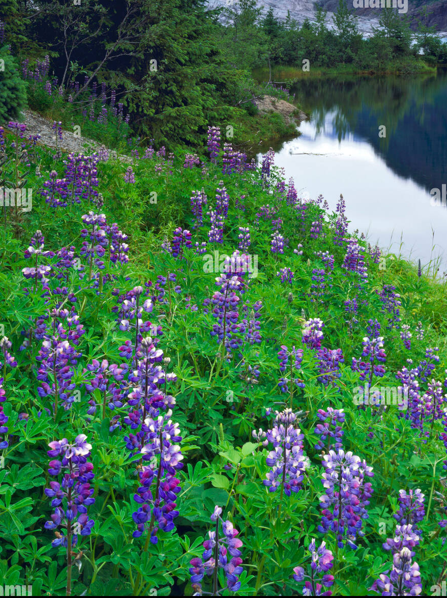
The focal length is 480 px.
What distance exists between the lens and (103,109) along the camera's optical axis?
12.2 metres

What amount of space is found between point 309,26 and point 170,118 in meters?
64.8

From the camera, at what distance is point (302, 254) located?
7402 mm

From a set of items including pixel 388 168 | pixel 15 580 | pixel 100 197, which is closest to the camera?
pixel 15 580

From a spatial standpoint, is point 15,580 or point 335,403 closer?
point 15,580

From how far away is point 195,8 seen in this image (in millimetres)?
15170

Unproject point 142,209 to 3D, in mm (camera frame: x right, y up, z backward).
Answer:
(-1211, 1334, -7114)

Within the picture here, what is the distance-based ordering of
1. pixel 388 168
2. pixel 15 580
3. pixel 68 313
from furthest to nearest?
pixel 388 168, pixel 68 313, pixel 15 580

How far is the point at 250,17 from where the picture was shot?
36107 mm

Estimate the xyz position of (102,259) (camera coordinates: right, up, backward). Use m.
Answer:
(-1.18, 0.39, -4.67)

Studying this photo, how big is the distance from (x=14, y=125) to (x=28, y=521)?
6126 mm

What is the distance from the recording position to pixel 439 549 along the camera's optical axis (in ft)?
7.97

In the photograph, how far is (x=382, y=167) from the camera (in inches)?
745

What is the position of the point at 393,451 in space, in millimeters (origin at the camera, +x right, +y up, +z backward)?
(1125, -1007, -3147)

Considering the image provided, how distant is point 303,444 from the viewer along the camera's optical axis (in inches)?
128

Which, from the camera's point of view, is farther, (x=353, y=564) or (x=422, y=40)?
(x=422, y=40)

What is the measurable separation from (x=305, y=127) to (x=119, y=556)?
27.1 m

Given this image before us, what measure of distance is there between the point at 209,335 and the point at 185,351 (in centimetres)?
26

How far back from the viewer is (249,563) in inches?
91.2

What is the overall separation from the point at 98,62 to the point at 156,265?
1142 centimetres

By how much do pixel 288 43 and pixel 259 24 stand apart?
12443mm

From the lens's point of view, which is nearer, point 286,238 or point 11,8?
point 286,238

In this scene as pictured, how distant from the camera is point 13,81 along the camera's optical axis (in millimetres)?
8452
